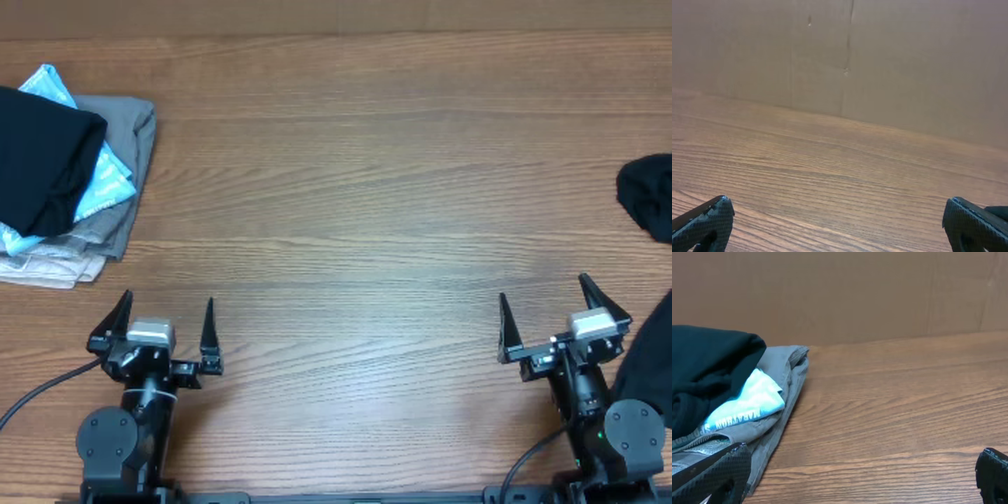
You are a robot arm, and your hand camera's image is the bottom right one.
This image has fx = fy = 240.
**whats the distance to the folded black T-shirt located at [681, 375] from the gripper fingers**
0.268 meters

